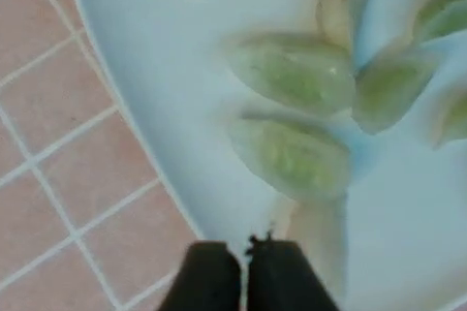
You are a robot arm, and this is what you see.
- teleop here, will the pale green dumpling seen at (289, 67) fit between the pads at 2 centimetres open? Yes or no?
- no
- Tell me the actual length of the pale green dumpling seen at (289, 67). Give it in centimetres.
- That's around 5.8 centimetres.
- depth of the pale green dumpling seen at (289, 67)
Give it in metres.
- 0.425 metres from the camera.
